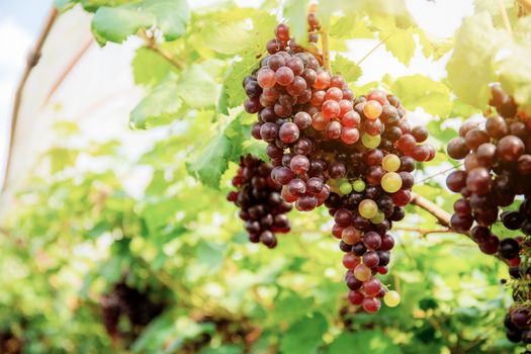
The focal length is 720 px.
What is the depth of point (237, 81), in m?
0.704
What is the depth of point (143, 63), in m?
1.015
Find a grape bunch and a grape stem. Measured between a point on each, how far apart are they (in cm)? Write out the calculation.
Grape bunch: at (338, 155), depth ≈ 65.2 cm
Grape stem: at (438, 213), depth ≈ 69.9 cm
Difference across the image ≈ 11.5 cm
Depth difference = 69.9 − 65.2 = 4.7 cm
Distance = √(difference across the image² + depth difference²) = √(11.5² + 4.7²) = 12.4 cm
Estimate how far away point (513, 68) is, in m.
0.549
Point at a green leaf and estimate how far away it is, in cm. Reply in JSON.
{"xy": [474, 60], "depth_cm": 57.6}
